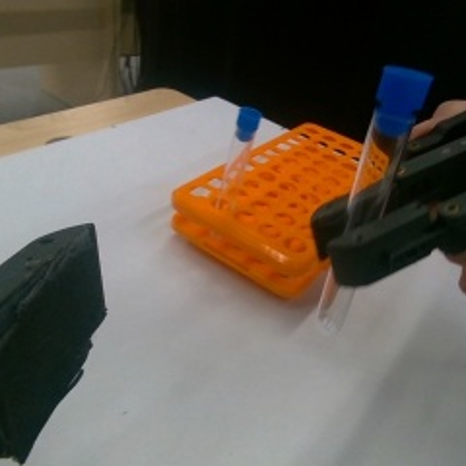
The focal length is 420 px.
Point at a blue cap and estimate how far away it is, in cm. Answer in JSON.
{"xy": [406, 82], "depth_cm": 13.4}
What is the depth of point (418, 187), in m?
0.18
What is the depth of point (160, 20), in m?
1.33
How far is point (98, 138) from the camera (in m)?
0.47
